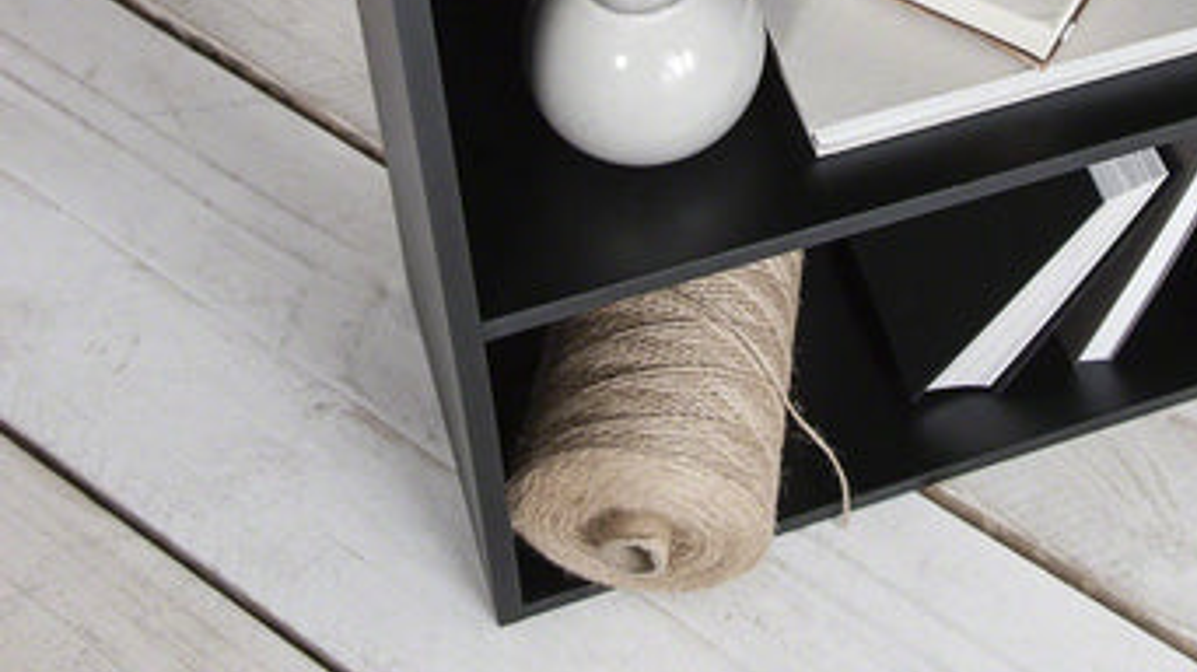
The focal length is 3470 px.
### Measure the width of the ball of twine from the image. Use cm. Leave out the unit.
10

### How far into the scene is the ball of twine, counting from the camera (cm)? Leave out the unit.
132

